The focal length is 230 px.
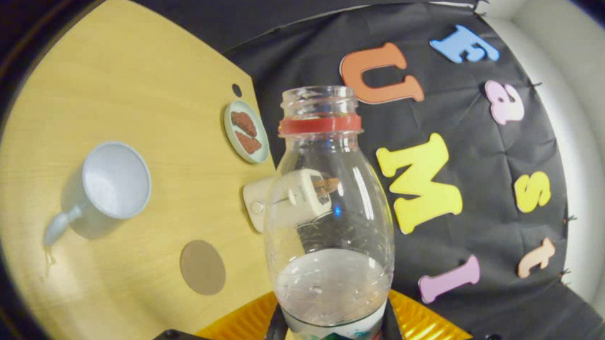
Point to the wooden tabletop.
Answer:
(142,80)

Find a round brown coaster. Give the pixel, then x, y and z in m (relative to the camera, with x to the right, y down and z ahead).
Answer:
[202, 267], at (-0.161, 0.166, 0.312)

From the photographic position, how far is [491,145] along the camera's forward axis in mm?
752

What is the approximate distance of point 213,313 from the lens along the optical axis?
0.27 metres

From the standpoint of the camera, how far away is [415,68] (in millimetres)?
830

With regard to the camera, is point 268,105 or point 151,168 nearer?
point 151,168

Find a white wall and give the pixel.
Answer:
[591,151]

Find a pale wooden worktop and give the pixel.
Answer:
(113, 80)

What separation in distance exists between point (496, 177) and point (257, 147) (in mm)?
943

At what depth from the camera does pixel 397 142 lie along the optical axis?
2.658 feet

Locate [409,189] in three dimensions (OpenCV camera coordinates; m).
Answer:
(0.387, 0.072, 0.783)

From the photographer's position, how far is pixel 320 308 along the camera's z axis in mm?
84

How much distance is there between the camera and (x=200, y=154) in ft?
1.52

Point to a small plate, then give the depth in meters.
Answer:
(246, 131), 0.684 meters

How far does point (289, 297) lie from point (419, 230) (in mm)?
823

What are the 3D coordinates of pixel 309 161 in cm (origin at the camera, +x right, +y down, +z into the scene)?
(0.3, -0.4, 9.0)

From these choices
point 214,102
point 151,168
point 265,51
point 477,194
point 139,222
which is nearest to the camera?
point 139,222

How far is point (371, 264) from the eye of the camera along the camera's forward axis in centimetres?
8.4

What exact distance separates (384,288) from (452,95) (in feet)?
3.34

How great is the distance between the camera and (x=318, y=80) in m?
0.87

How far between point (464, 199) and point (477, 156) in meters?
0.22

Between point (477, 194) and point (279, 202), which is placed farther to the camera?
point (477, 194)

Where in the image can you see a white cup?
(110, 187)
